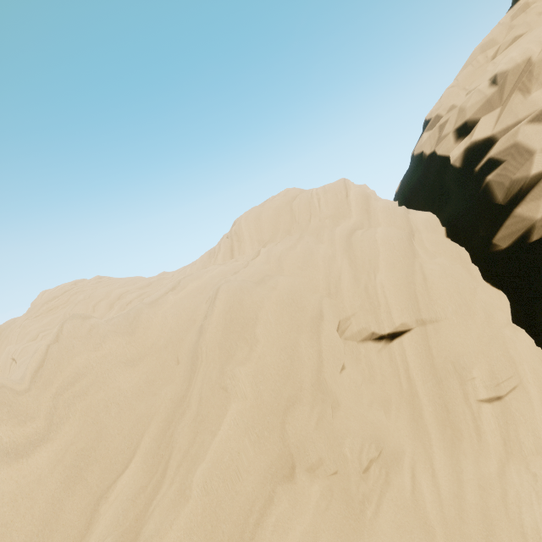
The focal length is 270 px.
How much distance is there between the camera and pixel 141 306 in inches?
356

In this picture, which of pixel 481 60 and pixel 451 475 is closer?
pixel 451 475

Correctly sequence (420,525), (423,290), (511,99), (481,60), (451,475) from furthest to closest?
1. (481,60)
2. (511,99)
3. (423,290)
4. (451,475)
5. (420,525)

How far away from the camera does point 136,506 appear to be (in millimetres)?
5473

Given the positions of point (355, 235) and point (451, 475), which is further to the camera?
point (355, 235)

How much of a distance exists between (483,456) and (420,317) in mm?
4123

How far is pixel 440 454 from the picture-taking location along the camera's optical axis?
25.2 ft

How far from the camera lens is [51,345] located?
24.0 feet

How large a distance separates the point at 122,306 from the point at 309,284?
377 inches

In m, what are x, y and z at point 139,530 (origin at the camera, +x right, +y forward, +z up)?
(-2.49, 5.13, -4.92)

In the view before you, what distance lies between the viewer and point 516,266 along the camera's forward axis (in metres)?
10.7

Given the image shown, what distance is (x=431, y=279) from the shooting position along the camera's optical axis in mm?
9602

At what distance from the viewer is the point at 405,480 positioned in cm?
694

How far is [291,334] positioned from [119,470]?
17.2ft

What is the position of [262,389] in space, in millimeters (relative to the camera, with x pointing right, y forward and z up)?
(-234, 7125, -3106)

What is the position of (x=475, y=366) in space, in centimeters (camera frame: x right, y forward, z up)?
(636, 842, -296)

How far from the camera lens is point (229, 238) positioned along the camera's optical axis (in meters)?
14.9

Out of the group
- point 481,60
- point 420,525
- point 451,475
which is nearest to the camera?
point 420,525

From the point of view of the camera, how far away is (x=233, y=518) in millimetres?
5332

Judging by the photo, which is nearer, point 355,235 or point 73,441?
point 73,441

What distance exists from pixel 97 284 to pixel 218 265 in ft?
39.6

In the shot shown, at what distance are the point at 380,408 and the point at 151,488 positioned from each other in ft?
21.1

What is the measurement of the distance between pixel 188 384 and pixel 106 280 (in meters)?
15.6
